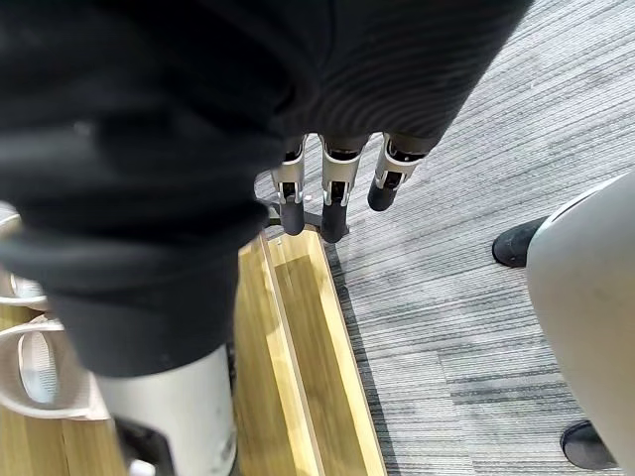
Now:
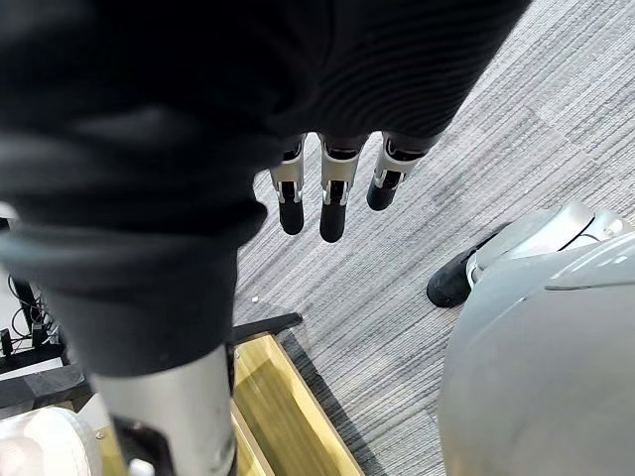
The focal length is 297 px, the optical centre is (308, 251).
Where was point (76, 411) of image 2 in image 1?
hidden
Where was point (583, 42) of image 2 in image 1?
out of view
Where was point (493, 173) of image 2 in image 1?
[634, 138]
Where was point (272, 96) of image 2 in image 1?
on the gripper
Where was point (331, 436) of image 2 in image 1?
[342, 341]
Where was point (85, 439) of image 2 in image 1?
hidden
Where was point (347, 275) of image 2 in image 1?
[413, 202]
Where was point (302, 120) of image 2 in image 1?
on the gripper
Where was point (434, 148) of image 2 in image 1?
[577, 86]
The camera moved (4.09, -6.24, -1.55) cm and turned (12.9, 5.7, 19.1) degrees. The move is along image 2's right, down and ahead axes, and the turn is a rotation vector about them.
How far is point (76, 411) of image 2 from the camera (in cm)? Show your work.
Match in image 1: hidden, so can't triangulate
Depth by eye ≈ 26.0 cm
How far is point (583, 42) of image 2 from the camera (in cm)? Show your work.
Match in image 1: out of view, so can't triangulate
Depth by eye ≈ 45.1 cm
